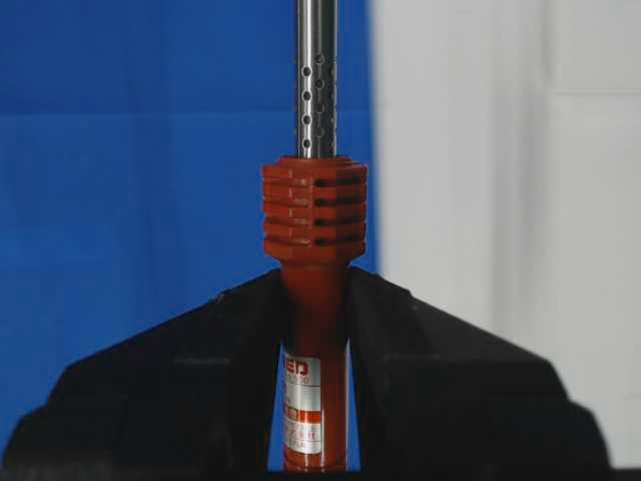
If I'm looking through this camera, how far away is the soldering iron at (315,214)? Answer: The camera is 14.7cm from the soldering iron at (315,214).
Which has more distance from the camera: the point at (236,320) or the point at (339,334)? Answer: The point at (339,334) is farther.
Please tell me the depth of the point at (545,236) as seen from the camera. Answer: 32.1cm, roughly.
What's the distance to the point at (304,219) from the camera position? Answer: Its depth is about 14.8cm.
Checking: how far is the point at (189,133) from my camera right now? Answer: Roughly 29.4cm from the viewpoint.
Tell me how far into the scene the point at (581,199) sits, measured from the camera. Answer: The depth is 31.9cm.
